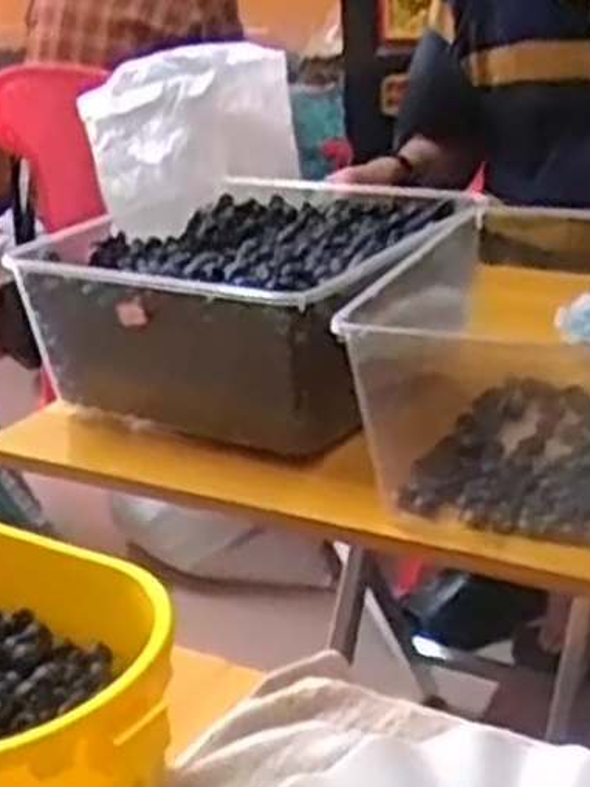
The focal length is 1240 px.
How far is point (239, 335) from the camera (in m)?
0.957
